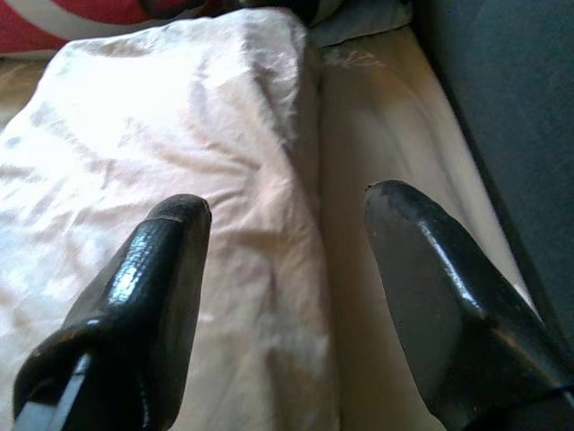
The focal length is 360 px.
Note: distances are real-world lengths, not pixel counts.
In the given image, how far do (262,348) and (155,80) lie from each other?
1.090 feet

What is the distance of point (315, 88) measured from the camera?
17.54 inches

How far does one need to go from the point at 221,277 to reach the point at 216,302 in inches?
0.64

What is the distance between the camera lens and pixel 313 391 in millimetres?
197

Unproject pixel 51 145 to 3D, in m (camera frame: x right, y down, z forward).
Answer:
(-0.235, -0.067, 0.357)

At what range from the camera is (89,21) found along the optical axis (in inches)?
22.28

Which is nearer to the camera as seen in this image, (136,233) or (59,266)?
(136,233)

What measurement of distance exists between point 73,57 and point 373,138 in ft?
1.366

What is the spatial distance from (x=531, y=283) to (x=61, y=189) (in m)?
0.423

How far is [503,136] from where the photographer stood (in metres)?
0.350

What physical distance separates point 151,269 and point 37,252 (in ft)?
0.842

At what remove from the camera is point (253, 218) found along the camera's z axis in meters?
0.244

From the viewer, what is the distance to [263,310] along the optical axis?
0.209m

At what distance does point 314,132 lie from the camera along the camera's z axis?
1.269 feet

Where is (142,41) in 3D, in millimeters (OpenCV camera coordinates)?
(-189, -224, 469)

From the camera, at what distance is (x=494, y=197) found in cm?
38.0

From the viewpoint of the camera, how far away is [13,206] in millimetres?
302

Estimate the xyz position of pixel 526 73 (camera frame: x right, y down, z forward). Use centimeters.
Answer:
(20.6, -12.0, 30.6)

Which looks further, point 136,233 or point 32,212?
point 32,212

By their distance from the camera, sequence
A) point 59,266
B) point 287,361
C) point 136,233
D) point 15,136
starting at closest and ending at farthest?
point 136,233, point 287,361, point 59,266, point 15,136

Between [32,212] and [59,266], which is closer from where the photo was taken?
[59,266]

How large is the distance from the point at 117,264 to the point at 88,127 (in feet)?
1.188

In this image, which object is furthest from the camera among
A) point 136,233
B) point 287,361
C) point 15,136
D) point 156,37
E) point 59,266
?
point 156,37
